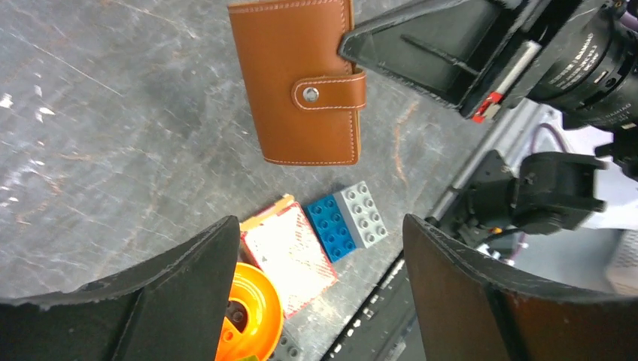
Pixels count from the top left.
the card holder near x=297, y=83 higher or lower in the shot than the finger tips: higher
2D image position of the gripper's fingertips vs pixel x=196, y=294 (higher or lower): higher
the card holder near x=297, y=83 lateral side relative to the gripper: left
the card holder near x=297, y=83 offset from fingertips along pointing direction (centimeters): 9.2
